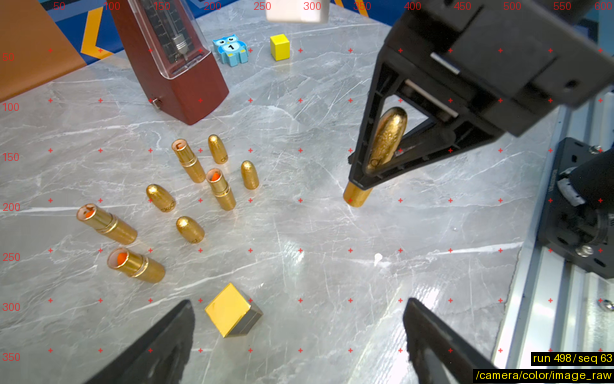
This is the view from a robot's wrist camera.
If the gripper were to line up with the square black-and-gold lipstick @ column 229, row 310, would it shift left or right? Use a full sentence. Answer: The lateral correction needed for the square black-and-gold lipstick @ column 229, row 310 is to the left.
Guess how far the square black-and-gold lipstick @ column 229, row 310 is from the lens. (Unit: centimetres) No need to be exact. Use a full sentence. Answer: From the lens, the square black-and-gold lipstick @ column 229, row 310 is about 14cm away.
